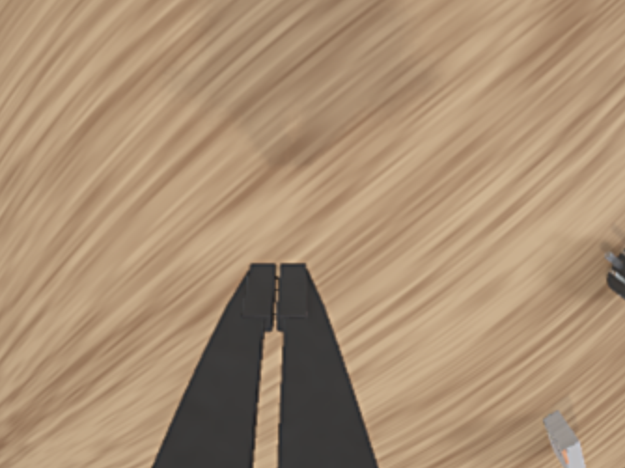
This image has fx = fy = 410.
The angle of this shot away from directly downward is 21 deg.
